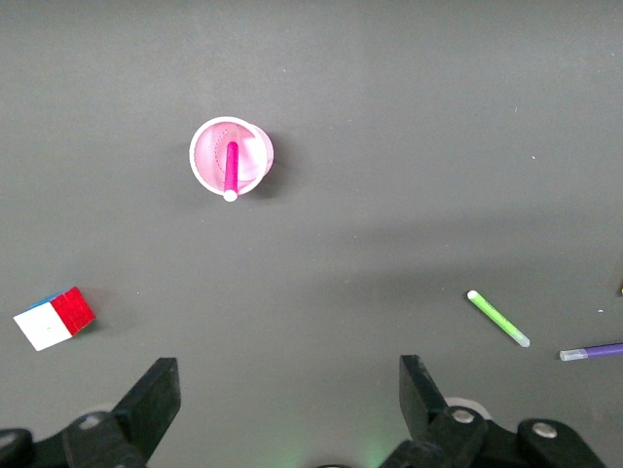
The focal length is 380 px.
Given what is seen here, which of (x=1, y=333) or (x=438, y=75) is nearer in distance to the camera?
(x=438, y=75)

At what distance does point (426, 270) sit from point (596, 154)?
28.5 cm

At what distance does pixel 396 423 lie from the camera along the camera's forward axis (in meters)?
0.64

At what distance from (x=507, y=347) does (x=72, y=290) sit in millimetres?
688

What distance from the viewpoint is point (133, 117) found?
0.52m

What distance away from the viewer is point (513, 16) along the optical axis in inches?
19.01

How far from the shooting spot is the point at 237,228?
1.827 ft

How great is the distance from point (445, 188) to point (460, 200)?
0.096 feet

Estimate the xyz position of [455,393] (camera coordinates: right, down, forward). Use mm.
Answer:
(234, 258, 625)

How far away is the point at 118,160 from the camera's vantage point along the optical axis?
532mm

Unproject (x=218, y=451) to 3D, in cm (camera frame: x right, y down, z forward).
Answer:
(-16.9, 37.6, 66.0)

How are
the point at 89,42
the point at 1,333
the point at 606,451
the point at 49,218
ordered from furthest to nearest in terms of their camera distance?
1. the point at 606,451
2. the point at 1,333
3. the point at 49,218
4. the point at 89,42

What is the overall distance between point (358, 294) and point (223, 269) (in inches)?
8.27

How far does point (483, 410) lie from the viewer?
63.3 centimetres

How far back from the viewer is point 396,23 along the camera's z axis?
0.49 meters

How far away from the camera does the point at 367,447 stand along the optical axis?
654 millimetres

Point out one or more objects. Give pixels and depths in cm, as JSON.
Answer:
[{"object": "small coloured cube", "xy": [54, 317], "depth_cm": 52.6}]

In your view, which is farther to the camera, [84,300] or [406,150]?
[84,300]
